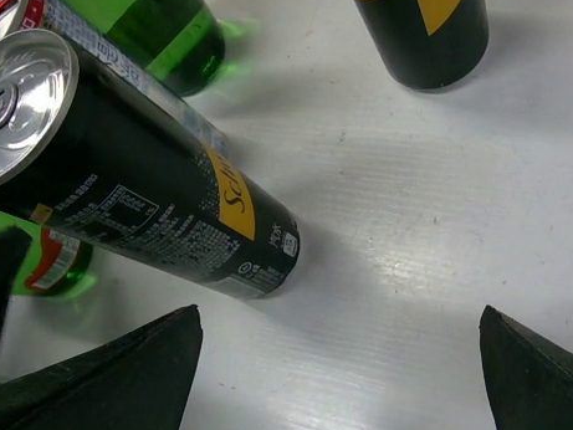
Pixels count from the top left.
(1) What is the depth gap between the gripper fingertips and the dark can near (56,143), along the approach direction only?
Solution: Approx. 1 inch
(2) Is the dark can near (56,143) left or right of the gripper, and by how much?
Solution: 3 inches left
